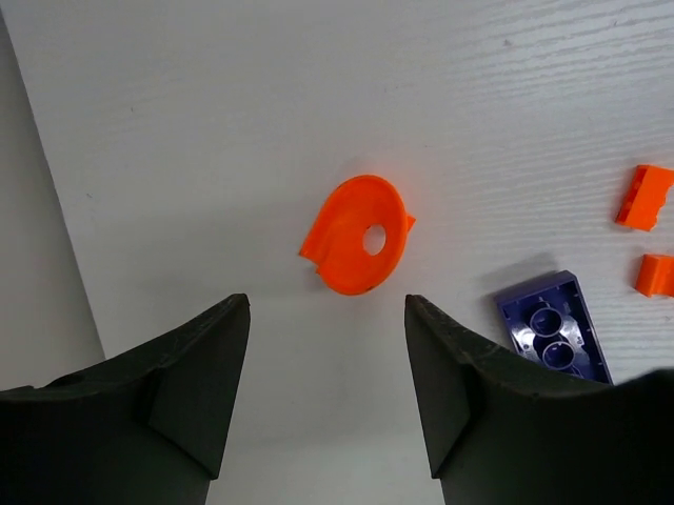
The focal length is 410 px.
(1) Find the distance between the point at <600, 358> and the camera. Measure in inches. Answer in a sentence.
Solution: The point at <600, 358> sits about 6.5 inches away.
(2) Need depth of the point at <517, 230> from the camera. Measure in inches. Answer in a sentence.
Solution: The depth is 6.7 inches.
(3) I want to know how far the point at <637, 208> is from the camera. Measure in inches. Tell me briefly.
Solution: Roughly 6.1 inches from the viewpoint.
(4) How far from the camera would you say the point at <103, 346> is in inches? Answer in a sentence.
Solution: It's roughly 8.4 inches from the lens.
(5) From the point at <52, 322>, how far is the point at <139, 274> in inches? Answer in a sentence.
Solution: My estimate is 1.9 inches.
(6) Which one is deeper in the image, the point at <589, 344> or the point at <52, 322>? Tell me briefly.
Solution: the point at <52, 322>
